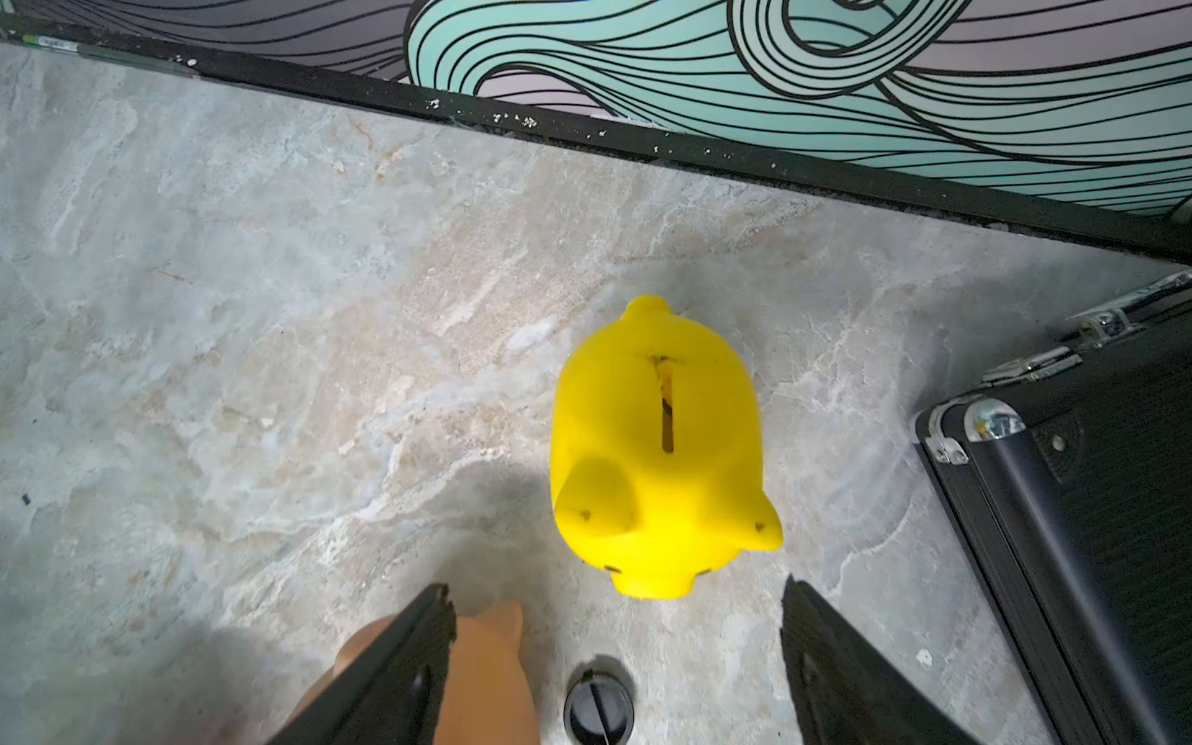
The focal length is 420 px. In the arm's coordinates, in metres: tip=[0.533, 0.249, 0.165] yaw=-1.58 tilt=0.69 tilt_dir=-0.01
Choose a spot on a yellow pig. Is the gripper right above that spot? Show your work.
Yellow pig: pixel (659, 451)
Spot straight below the gripper: (609, 553)
Gap right in the picture ≈ 0.019 m
Gap up in the picture ≈ 0.035 m
Picture right, in the arm's axes = (cos(yaw), sin(yaw)) = (cos(-1.58), sin(-1.58)) = (-0.009, -1.000)
Picture up, in the arm's axes = (-sin(yaw), cos(yaw)) = (1.000, -0.009)
Move = gap right × picture right + gap up × picture up = 0.019 × (-0.009, -1.000) + 0.035 × (1.000, -0.009) = (0.035, -0.019) m
New position = tip + move = (0.533, 0.249) + (0.035, -0.019) = (0.568, 0.230) m
Distance to move = √(0.035² + (-0.019)²) = 0.040 m
Lined up (within 0.02 m)? 0.040 ≥ 0.02, so no
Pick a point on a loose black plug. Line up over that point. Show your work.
Loose black plug: pixel (599, 708)
Spot straight below the gripper: (609, 553)
Gap right in the picture ≈ -0.006 m
Gap up in the picture ≈ -0.088 m
Picture right, in the arm's axes = (cos(yaw), sin(yaw)) = (cos(-1.58), sin(-1.58)) = (-0.009, -1.000)
Picture up, in the arm's axes = (-sin(yaw), cos(yaw)) = (1.000, -0.009)
Move = gap right × picture right + gap up × picture up = -0.006 × (-0.009, -1.000) + (-0.088) × (1.000, -0.009) = (-0.088, 0.007) m
New position = tip + move = (0.533, 0.249) + (-0.088, 0.007) = (0.445, 0.256) m
Distance to move = √((-0.088)² + 0.007²) = 0.088 m
Lined up before the move (within 0.02 m)? 0.088 ≥ 0.02, so no
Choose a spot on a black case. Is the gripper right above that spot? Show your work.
Black case: pixel (1096, 492)
Spot straight below the gripper: (609, 553)
Gap right in the picture ≈ 0.221 m
Gap up in the picture ≈ 0.020 m
Picture right, in the arm's axes = (cos(yaw), sin(yaw)) = (cos(-1.58), sin(-1.58)) = (-0.009, -1.000)
Picture up, in the arm's axes = (-sin(yaw), cos(yaw)) = (1.000, -0.009)
Move = gap right × picture right + gap up × picture up = 0.221 × (-0.009, -1.000) + 0.020 × (1.000, -0.009) = (0.018, -0.221) m
New position = tip + move = (0.533, 0.249) + (0.018, -0.221) = (0.551, 0.028) m
Distance to move = √(0.018² + (-0.221)²) = 0.222 m
Lined up (within 0.02 m)? 0.222 ≥ 0.02, so no
